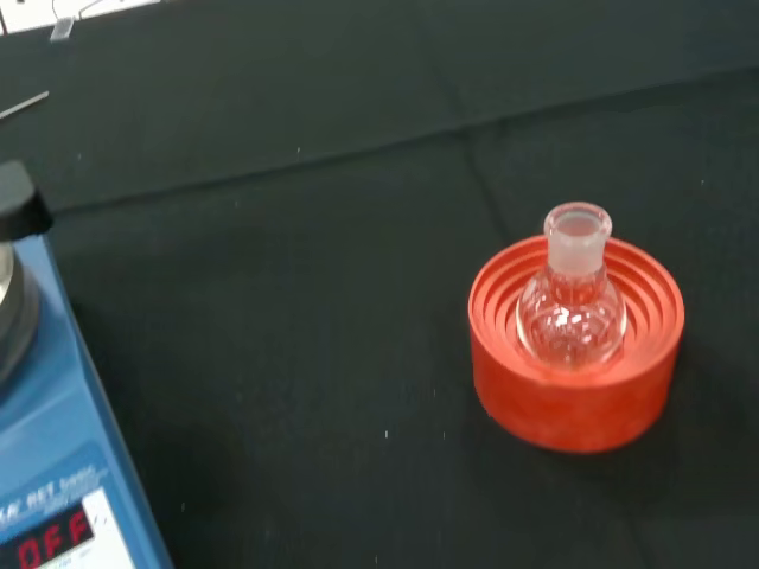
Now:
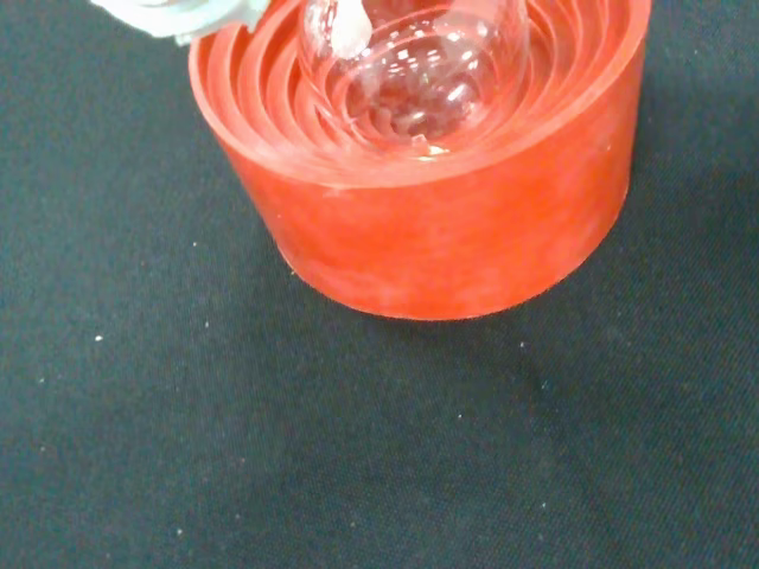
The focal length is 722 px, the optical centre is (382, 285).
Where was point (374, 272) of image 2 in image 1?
[542, 422]
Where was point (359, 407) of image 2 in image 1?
[526, 487]
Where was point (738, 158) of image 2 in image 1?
[727, 391]
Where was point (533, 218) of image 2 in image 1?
[623, 409]
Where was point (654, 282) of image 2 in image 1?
[678, 448]
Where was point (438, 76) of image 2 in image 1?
[582, 335]
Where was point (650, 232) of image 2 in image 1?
[678, 422]
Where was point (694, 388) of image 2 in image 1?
[693, 501]
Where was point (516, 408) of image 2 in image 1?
[606, 499]
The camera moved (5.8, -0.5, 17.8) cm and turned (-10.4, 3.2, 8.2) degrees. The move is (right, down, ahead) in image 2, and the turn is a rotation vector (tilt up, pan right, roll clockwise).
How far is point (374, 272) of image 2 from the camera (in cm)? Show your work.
Match in image 1: (542, 422)
Lens distortion: small
Without the rotation = (542, 422) rotated by (10.4, -3.2, -8.2) degrees = (506, 268)
Parallax in x = 506 − 374 = 132 px
Pixels from centre = 506 − 382 = 124 px
Depth = (focal length × move right − pixels from centre × move ahead) ÷ parallax = (722 × 5.8 − 124 × 17.8) ÷ 132 = (4187.6 − 2207.2) ÷ 132 = 1980.4 ÷ 132 = 15.0 cm
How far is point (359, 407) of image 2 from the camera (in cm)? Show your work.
Match in image 1: (526, 487)
Lens distortion: small
Without the rotation = (526, 487) rotated by (10.4, -3.2, -8.2) degrees = (498, 332)
Parallax in x = 498 − 359 = 139 px
Pixels from centre = 498 − 382 = 116 px
Depth = (focal length × move right − pixels from centre × move ahead) ÷ parallax = (722 × 5.8 − 116 × 17.8) ÷ 139 = (4187.6 − 2064.8) ÷ 139 = 2122.8 ÷ 139 = 15.3 cm
